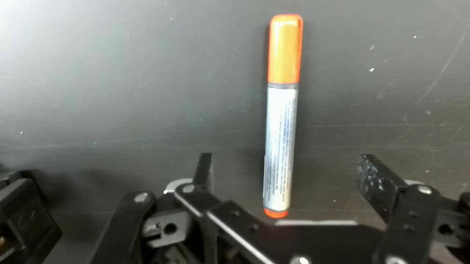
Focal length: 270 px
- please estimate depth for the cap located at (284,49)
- Approximately 15.0 centimeters
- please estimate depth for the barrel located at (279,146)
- Approximately 17.0 centimeters
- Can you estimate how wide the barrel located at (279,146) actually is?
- Approximately 1.8 centimeters
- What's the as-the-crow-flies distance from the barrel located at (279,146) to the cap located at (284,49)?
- Approximately 5.9 centimeters
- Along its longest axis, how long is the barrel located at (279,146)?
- Approximately 13.3 centimeters
